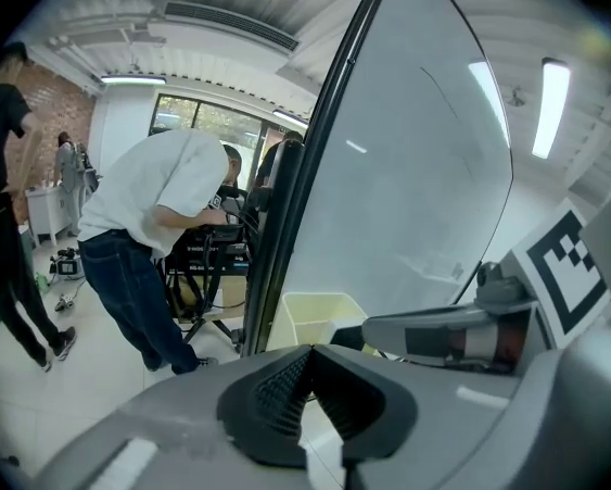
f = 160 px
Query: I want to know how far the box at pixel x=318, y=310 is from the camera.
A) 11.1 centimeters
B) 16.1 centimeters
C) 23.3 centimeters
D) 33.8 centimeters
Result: C)
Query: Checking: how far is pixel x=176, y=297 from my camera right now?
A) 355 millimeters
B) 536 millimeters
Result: B)
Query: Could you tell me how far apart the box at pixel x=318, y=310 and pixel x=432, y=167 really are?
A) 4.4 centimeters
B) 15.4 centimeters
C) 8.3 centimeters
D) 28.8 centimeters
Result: D)
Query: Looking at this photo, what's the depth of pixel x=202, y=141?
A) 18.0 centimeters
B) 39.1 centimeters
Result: B)
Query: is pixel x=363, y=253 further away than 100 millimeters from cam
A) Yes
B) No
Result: A)
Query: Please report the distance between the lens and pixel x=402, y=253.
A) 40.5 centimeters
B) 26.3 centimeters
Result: B)
